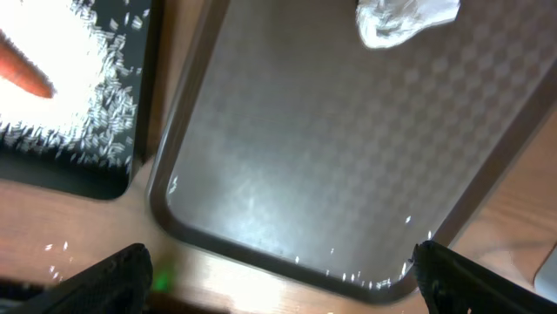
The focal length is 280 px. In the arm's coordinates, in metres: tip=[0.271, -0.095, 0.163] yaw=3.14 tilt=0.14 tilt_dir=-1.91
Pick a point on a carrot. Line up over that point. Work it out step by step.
Carrot: at (18, 71)
Spot straight below the gripper: (271, 135)
Offset right in the picture ≈ -0.199 m
Offset up in the picture ≈ 0.057 m
Picture right, in the arm's axes = (cos(yaw), sin(yaw)) = (cos(3.14), sin(3.14)) = (-1.000, 0.002)
Picture up, in the arm's axes = (-sin(yaw), cos(yaw)) = (-0.002, -1.000)
Move = offset right × picture right + offset up × picture up = -0.199 × (-1.000, 0.002) + 0.057 × (-0.002, -1.000) = (0.199, -0.057) m
Goal = tip + move = (0.271, -0.095) + (0.199, -0.057) = (0.470, -0.152) m
Length of the move = √(0.199² + (-0.057)²) = 0.207 m
Lined up already (within 0.02 m)? 0.207 ≥ 0.02, so no
